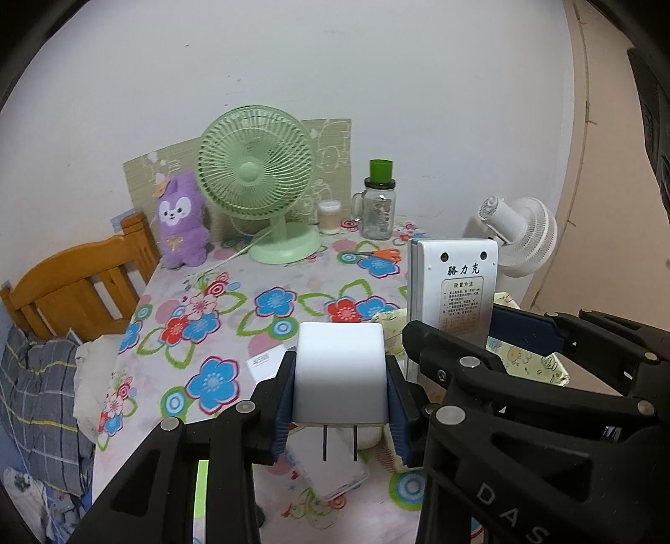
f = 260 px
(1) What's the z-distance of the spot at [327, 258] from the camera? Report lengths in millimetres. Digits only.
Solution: 545
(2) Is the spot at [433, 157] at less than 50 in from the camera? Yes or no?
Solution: Yes
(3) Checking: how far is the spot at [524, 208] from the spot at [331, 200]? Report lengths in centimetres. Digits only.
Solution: 64.4
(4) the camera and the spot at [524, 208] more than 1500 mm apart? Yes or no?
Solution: No
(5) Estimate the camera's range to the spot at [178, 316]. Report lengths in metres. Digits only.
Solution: 0.413
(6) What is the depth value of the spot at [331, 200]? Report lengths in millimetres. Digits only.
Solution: 619
